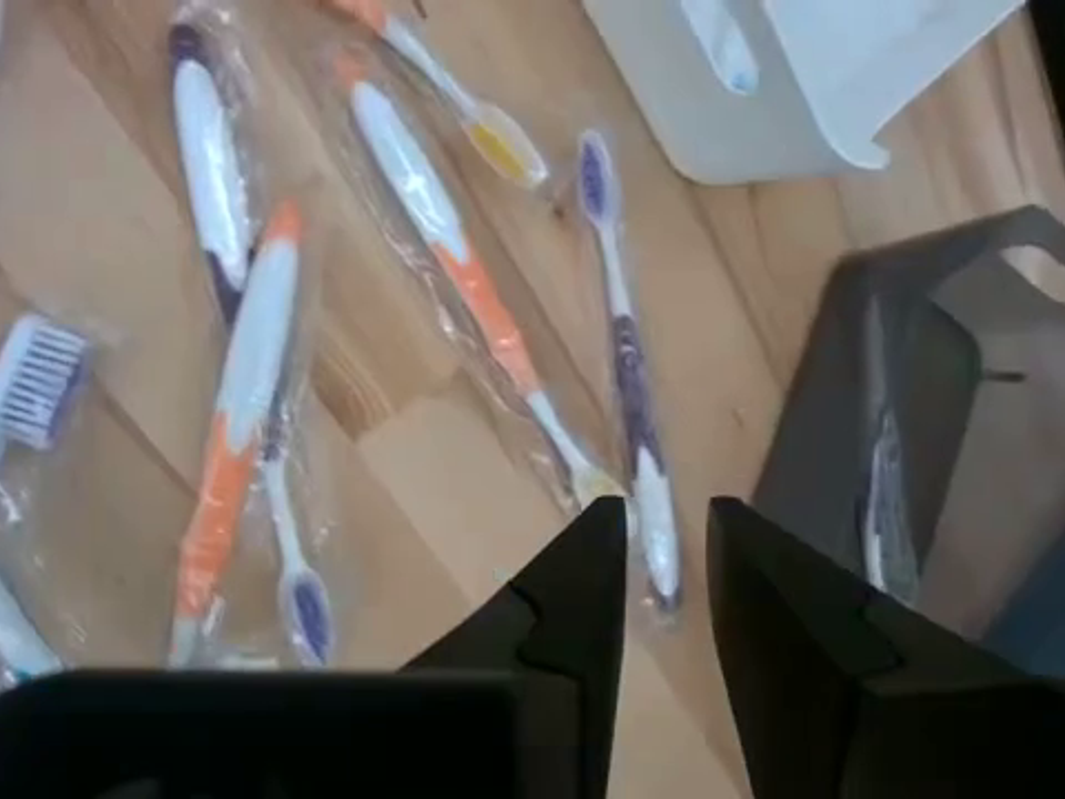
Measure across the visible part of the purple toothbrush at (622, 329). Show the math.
Physical size ≈ 18.4 cm
Endpoints: (588, 131), (672, 608)
Size in the image = √((672 - 588)² + (608 - 131)²) = 484 px
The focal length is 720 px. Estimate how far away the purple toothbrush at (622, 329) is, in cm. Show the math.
Distance from the camera = focal length · physical size / size in the image = 720 · 18.4 / 484 = 27.4 cm
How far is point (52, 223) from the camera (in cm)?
18.3
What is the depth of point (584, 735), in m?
0.062
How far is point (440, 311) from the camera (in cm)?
23.5
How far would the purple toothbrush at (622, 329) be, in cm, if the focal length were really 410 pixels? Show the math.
Distance from the camera = focal length · physical size / size in the image = 410 · 18.4 / 484 = 15.6 cm
